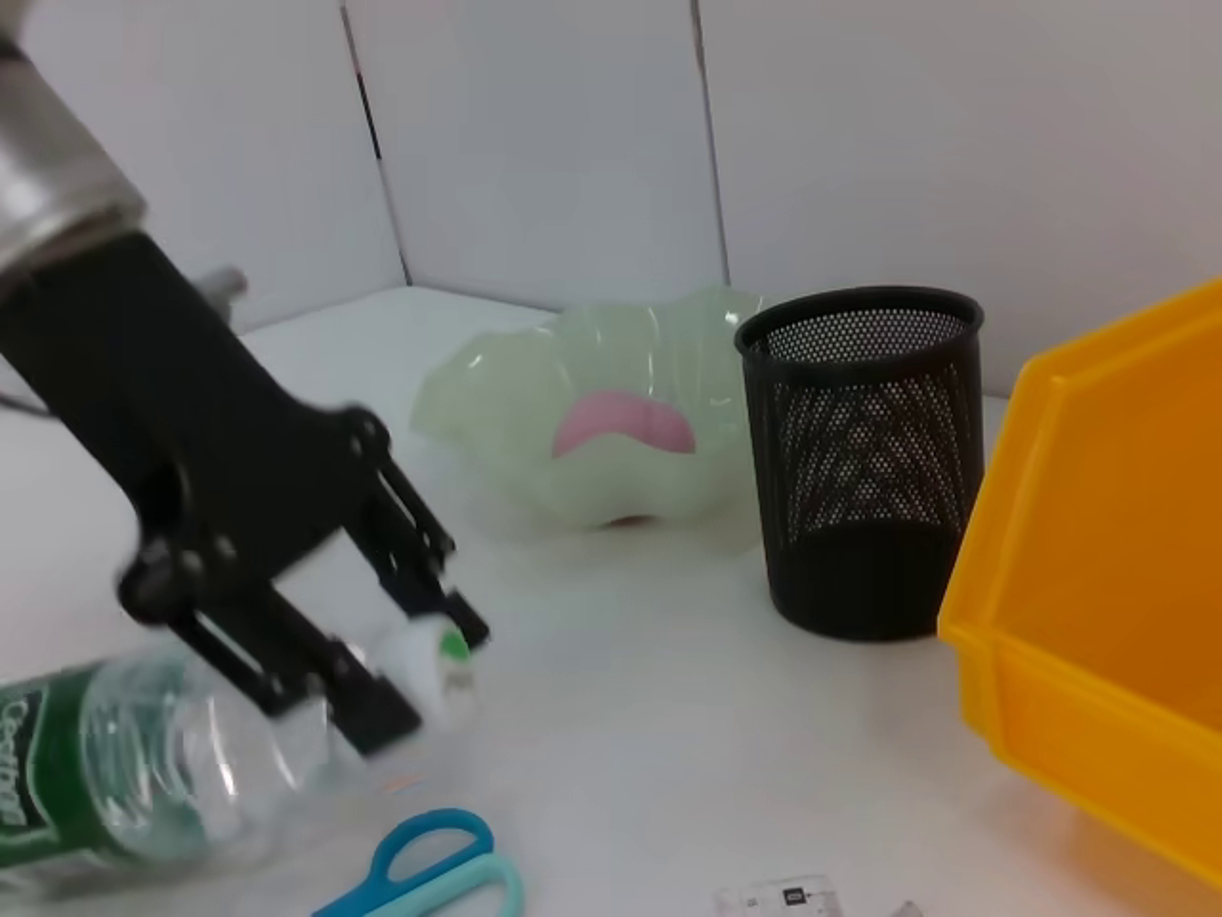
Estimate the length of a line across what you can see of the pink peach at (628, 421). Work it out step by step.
True size ≈ 5.5 cm
Edge pixels: (561, 423), (685, 420)
Size in pixels = √((685 − 561)² + (423 − 420)²) = 124 px
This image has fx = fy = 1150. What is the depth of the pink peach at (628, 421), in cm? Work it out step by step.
Distance from the camera = focal length × true size / size in pixels = 1150 × 5.5 / 124 = 51.0 cm
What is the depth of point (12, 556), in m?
0.584
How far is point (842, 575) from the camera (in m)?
0.394
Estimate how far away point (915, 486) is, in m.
0.379
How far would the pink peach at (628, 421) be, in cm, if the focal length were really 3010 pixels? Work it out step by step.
Distance from the camera = focal length × true size / size in pixels = 3010 × 5.5 / 124 = 133.5 cm
